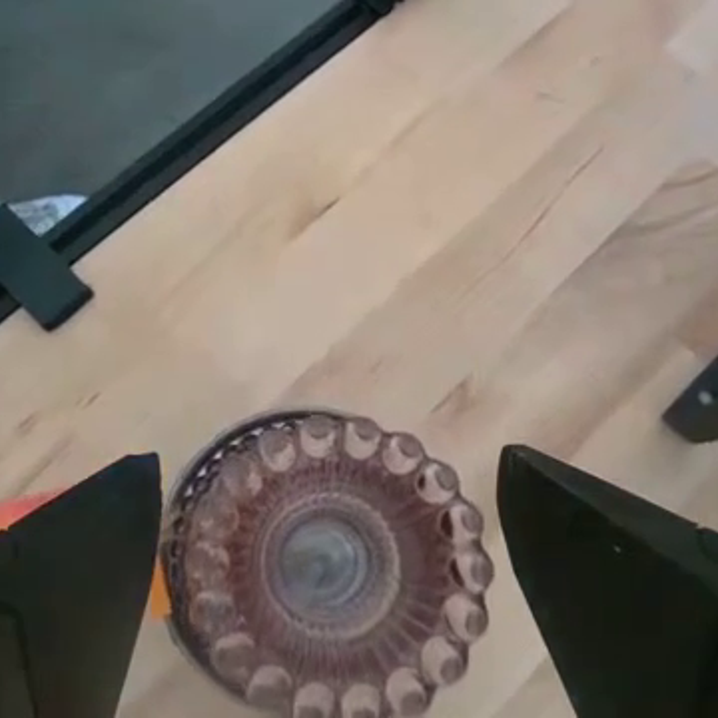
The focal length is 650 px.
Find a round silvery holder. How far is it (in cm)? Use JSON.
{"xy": [326, 561], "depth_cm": 8.6}
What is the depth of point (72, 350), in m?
0.270
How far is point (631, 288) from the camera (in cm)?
27.4
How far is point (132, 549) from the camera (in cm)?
8.3
